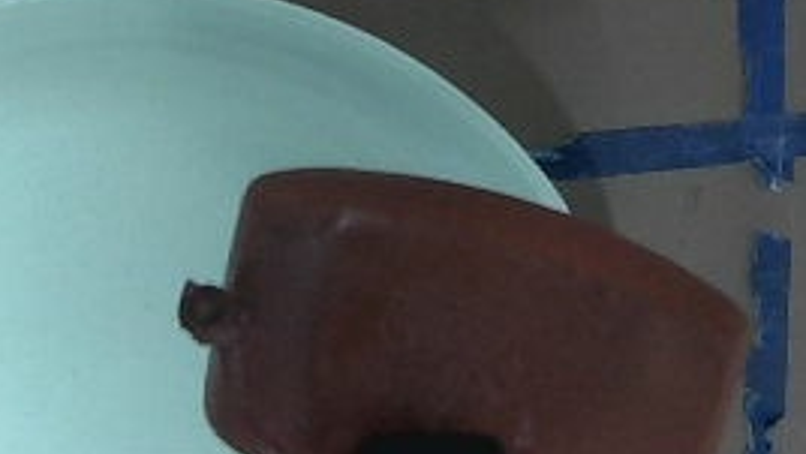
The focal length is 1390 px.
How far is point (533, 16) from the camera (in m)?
0.284
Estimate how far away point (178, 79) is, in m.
0.272
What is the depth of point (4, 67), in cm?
26.5
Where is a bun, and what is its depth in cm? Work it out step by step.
Position in the image: (479, 359)
Opposite edges: (226, 279), (721, 438)
Size in the image = √((721 − 226)² + (438 − 279)²) = 520 px
Actual size ≈ 6.2 cm
Distance from the camera = focal length × actual size / size in the image = 1390 × 6.2 / 520 = 16.6 cm
